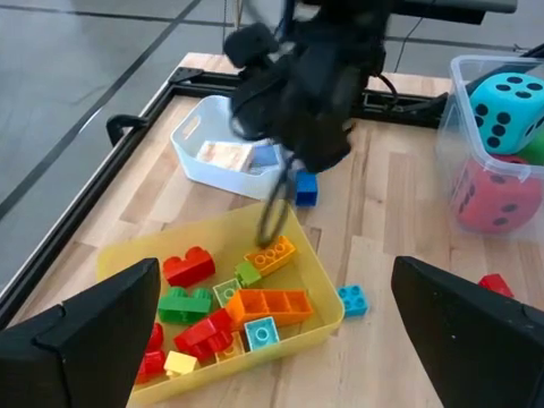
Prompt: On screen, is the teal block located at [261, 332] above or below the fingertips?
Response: The teal block located at [261, 332] appears below the fingertips in the picture.

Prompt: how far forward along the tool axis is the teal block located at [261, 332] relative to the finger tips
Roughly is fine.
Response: Around 0.23 m to go.

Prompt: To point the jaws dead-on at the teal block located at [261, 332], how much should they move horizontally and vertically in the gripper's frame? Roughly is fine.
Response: It's 0.01 m to the right and 0.21 m down in the gripper's frame.

